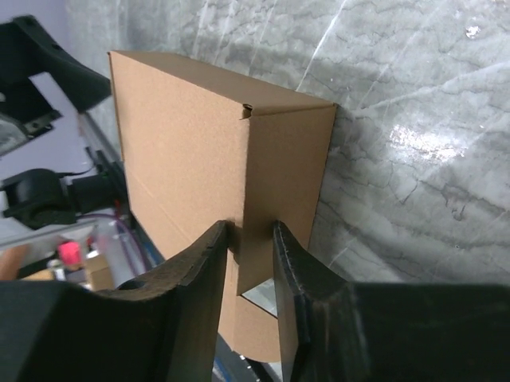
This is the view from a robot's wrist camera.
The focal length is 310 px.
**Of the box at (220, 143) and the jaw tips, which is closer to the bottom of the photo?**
The jaw tips are nearer the bottom of the photo than the box at (220, 143).

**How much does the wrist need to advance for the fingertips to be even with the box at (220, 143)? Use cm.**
Roughly 1.6 centimetres.

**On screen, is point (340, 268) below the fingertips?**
Yes.

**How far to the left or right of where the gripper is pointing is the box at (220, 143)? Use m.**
0.012 metres to the left, approximately.

